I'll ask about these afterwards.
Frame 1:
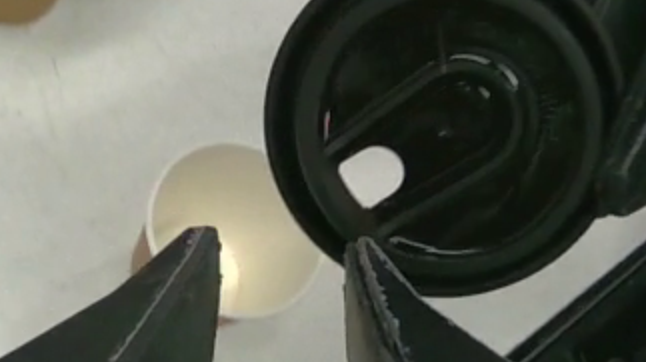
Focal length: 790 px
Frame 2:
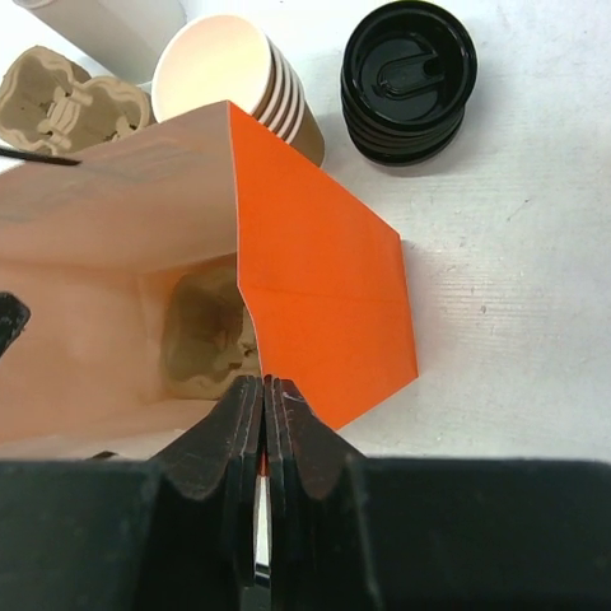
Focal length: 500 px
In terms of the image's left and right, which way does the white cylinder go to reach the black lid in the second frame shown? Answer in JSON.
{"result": "right"}
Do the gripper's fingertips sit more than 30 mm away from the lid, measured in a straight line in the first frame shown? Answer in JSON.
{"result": true}
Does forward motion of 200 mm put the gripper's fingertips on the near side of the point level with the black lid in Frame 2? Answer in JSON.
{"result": true}
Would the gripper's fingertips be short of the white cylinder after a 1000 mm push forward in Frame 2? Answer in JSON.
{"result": false}
